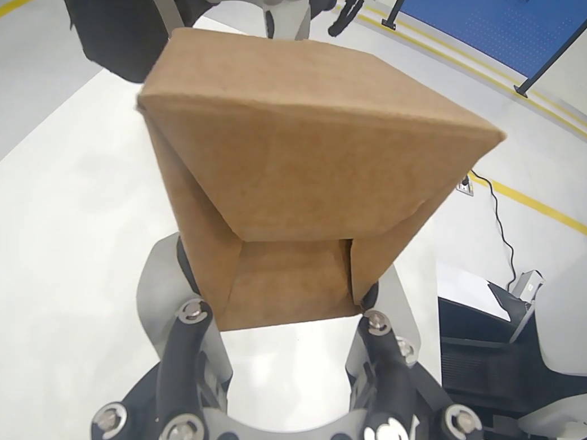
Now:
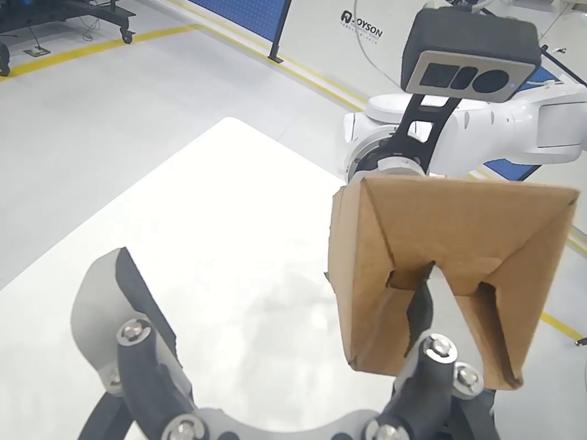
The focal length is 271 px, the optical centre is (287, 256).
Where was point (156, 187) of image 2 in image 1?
[93, 100]
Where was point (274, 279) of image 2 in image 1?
hidden
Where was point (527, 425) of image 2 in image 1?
[579, 325]
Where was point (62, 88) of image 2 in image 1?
[8, 42]
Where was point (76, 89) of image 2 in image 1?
[23, 40]
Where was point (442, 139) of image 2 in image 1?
out of view
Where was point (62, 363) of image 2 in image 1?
out of view
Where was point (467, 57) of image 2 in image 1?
out of view
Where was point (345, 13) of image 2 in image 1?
out of view
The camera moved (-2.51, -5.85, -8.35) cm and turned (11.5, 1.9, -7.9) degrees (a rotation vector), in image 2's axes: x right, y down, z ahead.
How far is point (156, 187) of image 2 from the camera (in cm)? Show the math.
Match in image 1: (93, 100)
Lens distortion: too large to triangulate
Depth ~ 48.7 cm
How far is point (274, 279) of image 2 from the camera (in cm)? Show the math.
Match in image 1: hidden, so can't triangulate
Depth ~ 47.4 cm
